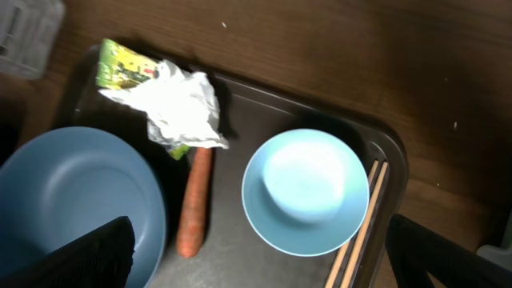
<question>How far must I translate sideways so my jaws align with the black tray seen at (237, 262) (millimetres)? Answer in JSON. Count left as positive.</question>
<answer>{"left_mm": 19}</answer>
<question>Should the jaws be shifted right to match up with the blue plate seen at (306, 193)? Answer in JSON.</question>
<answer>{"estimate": true}</answer>
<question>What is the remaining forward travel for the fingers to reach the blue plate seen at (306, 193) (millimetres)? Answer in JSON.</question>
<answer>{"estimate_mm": 163}</answer>
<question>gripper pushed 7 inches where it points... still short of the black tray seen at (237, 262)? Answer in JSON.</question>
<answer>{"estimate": false}</answer>
